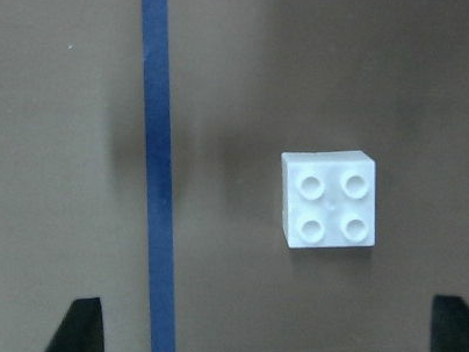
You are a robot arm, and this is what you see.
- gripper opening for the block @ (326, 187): 3 centimeters.
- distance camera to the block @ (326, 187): 19 centimeters.
